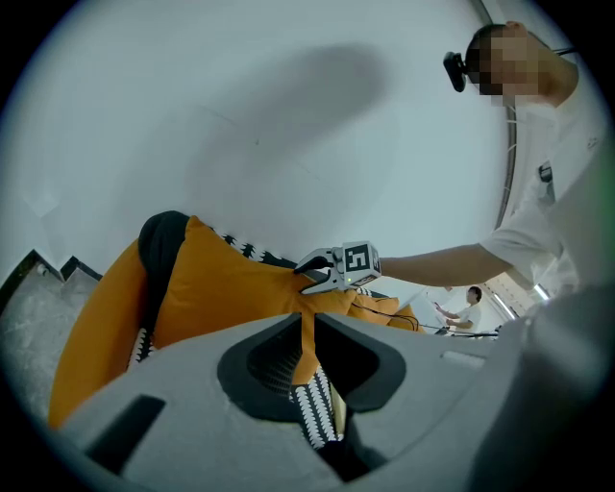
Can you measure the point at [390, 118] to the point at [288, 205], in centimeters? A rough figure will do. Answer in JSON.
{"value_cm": 44}

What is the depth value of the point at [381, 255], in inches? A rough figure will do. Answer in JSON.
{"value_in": 28}

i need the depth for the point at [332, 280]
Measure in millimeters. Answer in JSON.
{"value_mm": 324}

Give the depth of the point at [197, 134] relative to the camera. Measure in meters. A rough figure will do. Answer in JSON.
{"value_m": 0.25}

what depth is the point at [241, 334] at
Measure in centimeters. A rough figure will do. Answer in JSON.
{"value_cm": 7}

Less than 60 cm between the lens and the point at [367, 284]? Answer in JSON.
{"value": false}

